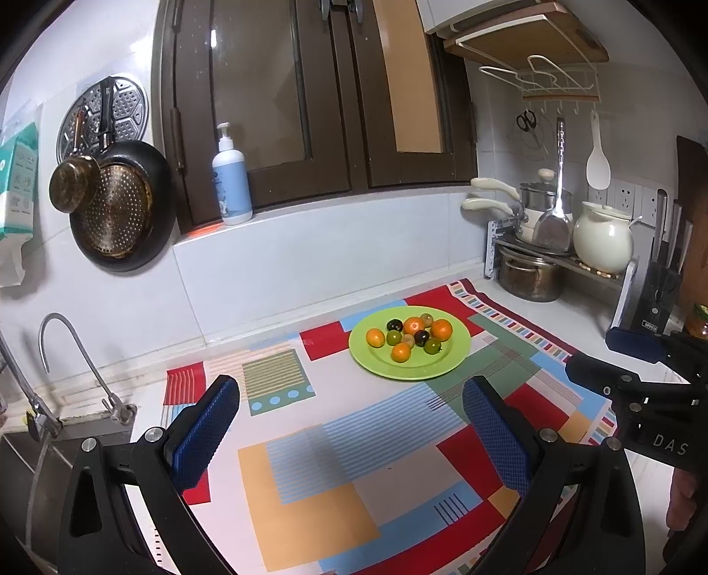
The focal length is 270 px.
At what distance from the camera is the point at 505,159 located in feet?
1.886

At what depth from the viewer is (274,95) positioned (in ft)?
1.334

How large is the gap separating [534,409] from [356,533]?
0.282 m

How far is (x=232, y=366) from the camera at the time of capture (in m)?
0.456

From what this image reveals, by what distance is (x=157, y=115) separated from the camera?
300mm

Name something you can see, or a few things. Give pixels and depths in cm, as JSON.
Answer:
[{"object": "green plate", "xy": [447, 367], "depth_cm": 38.5}, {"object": "colourful mat", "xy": [363, 465], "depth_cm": 27.6}]

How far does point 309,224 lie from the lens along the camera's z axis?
1.529 ft

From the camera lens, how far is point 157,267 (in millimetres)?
379

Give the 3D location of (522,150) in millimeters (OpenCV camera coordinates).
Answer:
(455, -397, 536)

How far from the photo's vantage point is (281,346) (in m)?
0.491

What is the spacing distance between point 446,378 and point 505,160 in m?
0.598

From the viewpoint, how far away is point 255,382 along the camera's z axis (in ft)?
1.385

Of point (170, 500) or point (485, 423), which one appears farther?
point (485, 423)

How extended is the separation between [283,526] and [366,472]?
11.5 cm

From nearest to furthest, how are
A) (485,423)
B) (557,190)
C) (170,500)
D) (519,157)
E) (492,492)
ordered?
(170,500) → (485,423) → (492,492) → (557,190) → (519,157)

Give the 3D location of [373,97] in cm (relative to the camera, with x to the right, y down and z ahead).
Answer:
(4.8, -43.3, 46.3)

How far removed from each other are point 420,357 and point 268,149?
1.551ft

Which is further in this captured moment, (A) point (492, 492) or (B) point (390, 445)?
(B) point (390, 445)
